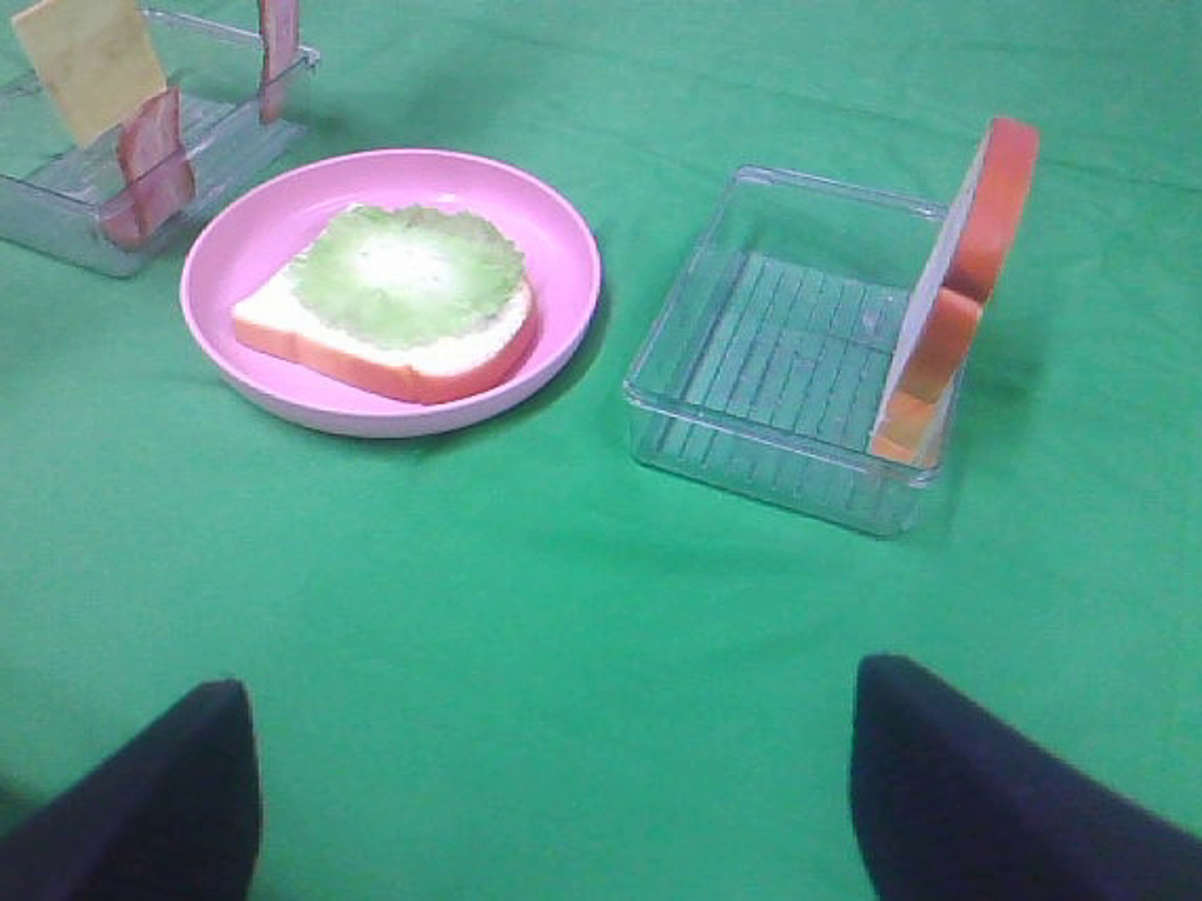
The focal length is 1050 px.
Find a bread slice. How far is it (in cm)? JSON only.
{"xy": [405, 304], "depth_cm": 50.4}
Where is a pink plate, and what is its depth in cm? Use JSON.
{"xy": [274, 219], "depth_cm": 56.9}
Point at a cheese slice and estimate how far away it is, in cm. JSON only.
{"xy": [91, 53], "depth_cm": 50.6}
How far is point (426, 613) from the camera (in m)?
0.423
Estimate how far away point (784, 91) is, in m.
0.693
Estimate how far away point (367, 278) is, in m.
0.515
